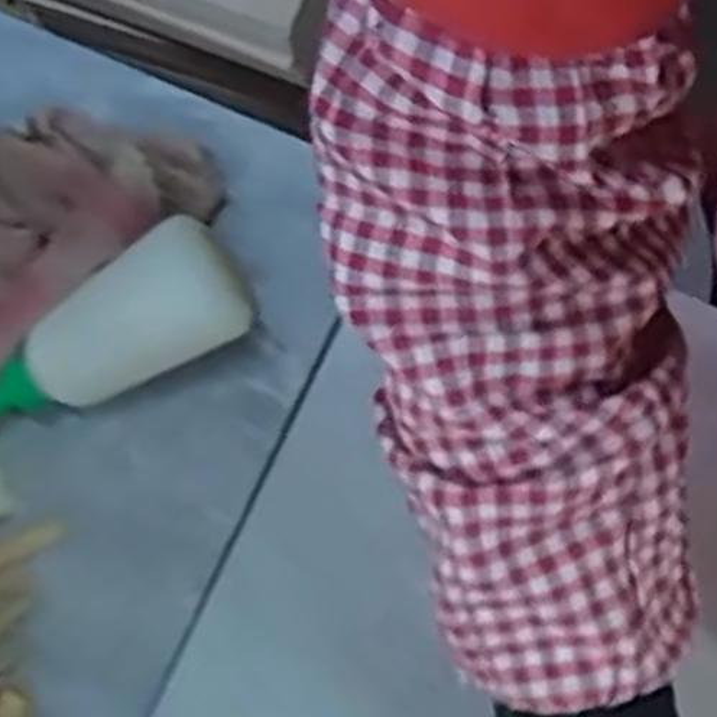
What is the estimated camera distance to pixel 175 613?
58.9cm

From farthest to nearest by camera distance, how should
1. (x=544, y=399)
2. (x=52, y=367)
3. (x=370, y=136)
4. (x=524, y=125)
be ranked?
1. (x=52, y=367)
2. (x=544, y=399)
3. (x=370, y=136)
4. (x=524, y=125)

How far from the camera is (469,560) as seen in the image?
0.35m

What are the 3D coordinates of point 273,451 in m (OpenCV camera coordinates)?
(-0.041, 0.045, 0.595)

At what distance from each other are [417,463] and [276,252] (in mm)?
271

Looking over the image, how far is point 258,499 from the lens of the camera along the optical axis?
594 mm

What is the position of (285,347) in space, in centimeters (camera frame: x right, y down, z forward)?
(-3.6, -0.6, 59.8)

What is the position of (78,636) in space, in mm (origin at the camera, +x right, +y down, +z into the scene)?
(-131, 130, 589)

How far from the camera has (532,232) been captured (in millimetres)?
300

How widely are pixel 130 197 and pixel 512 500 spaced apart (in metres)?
0.31

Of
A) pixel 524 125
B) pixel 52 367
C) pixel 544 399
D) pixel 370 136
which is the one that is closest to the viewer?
pixel 524 125

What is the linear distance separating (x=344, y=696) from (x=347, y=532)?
0.07 m

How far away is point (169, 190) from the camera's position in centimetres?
58.8

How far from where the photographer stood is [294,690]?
22.98 inches

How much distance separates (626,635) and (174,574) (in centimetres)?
29.2

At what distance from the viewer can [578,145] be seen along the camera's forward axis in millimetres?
271

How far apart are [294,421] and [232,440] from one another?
32 mm

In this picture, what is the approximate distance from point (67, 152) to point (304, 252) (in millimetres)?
139

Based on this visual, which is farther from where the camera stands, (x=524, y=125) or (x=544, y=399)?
(x=544, y=399)

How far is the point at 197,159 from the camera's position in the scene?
1.961 ft

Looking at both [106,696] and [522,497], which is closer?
[522,497]

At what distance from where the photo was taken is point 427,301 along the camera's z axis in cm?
32.5
